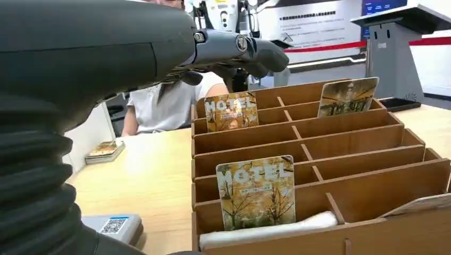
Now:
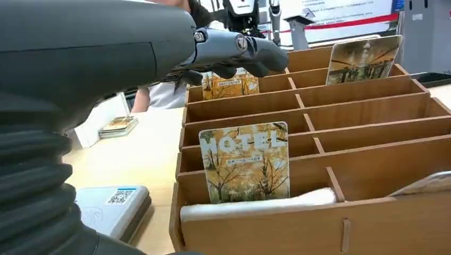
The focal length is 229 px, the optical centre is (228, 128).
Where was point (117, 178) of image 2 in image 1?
[107, 207]
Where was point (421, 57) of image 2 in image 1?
[389, 81]
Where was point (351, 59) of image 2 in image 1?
[338, 96]
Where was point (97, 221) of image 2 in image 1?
hidden
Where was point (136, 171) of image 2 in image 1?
[128, 199]
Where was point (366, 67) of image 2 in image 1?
[350, 102]
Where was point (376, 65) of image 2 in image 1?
[359, 100]
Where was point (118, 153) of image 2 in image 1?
[107, 180]
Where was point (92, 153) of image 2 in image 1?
[78, 180]
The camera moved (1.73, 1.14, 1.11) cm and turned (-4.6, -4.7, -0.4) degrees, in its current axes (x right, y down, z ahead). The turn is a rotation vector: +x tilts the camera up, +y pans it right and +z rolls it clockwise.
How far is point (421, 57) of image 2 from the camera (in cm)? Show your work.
Match in image 1: (389, 81)
Lens distortion: small
Without the rotation = (389, 81) rotated by (4.6, 4.7, 0.4) degrees = (423, 59)
Disparity in x = 423 - 421 = 2 px, too small to triangulate
Estimated depth ≈ 122.8 cm
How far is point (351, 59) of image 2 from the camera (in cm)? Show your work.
Match in image 1: (338, 96)
Lens distortion: small
Without the rotation = (338, 96) rotated by (4.6, 4.7, 0.4) degrees = (364, 76)
Disparity in y = 76 - 59 = 17 px
Pixels from centre = 76 - 128 = -52 px
Depth = (focal length · move down - pixels from centre · move ahead) / disparity = (229 · 1.14 - (-52) · 1.11) / 17 = (261.06 - (-57.72)) / 17 = 318.78 / 17 = 18.8 cm
